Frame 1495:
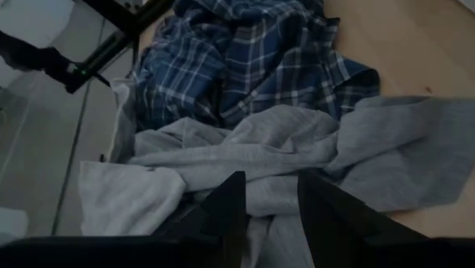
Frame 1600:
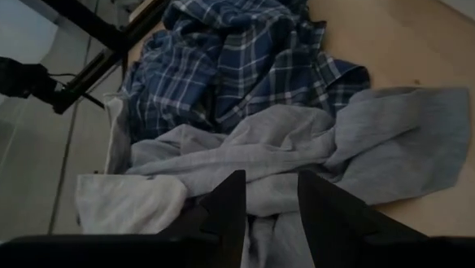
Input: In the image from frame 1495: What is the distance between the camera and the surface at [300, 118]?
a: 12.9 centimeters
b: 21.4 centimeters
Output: b
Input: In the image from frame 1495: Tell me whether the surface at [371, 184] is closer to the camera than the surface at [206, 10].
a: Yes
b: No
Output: a
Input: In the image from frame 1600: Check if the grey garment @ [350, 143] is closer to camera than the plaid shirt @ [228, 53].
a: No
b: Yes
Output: b
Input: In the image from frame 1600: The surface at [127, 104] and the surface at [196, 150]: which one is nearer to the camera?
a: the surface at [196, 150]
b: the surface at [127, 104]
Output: a
